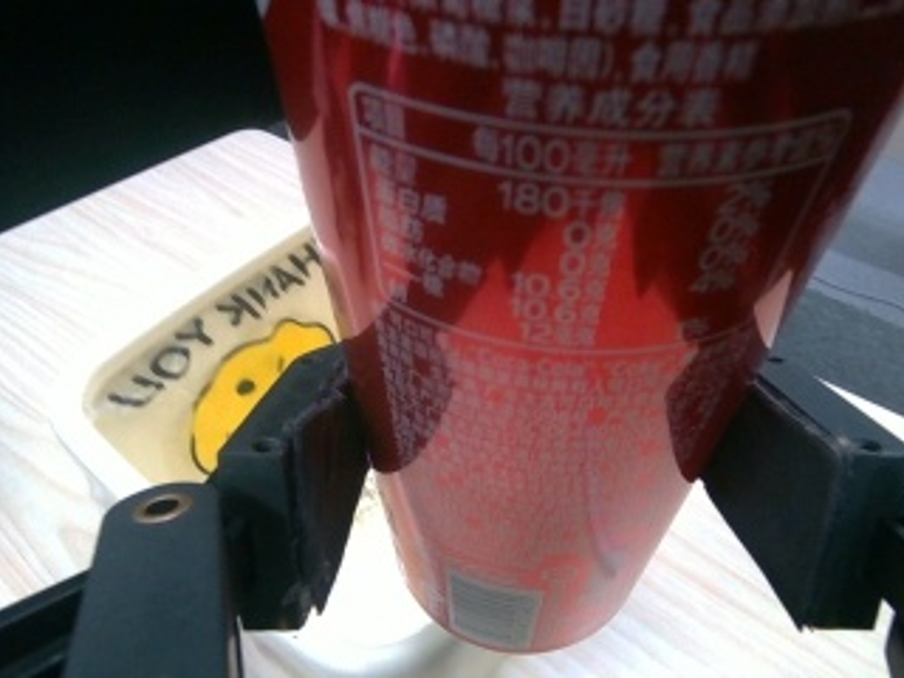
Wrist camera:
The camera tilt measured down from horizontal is 46°.
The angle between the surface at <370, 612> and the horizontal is 2°.
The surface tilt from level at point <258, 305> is 86°.
